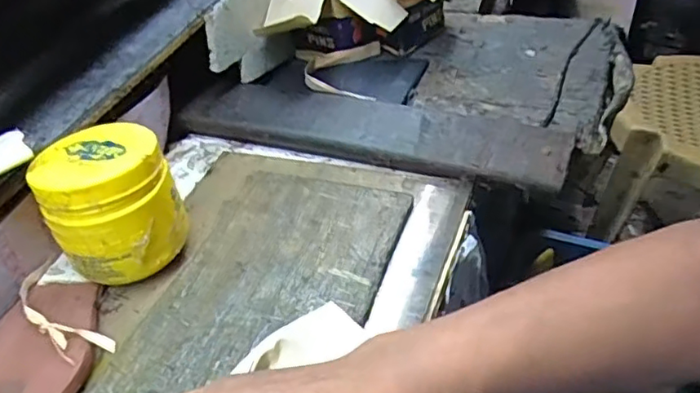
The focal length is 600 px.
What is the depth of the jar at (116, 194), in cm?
45.6
